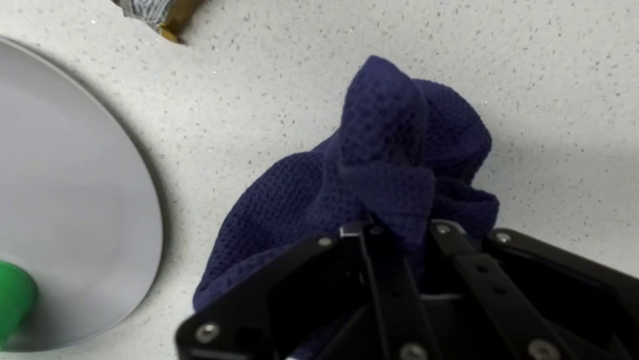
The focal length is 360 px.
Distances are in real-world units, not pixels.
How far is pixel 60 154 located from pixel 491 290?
0.978ft

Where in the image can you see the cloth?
(284,200)

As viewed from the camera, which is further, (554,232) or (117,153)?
(554,232)

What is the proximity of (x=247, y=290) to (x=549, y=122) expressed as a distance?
0.28 meters

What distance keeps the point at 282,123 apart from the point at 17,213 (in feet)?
0.72

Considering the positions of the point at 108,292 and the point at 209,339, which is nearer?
the point at 209,339

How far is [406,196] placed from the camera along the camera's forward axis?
0.423 feet

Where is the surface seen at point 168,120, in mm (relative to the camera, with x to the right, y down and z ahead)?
(-113, -40, 266)

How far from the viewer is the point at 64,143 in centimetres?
26.5

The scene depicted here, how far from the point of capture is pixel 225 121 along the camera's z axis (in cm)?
26.8

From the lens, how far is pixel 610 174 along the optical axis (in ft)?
0.98

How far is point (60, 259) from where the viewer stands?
30.0 centimetres

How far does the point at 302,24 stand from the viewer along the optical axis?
24.6cm

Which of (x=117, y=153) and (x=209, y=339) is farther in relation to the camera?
(x=117, y=153)

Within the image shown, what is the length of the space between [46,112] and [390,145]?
0.829 ft

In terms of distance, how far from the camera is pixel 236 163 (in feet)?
0.92

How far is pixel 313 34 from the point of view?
0.816ft

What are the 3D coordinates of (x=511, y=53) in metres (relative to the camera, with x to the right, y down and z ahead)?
(0.134, -0.087, 0.260)
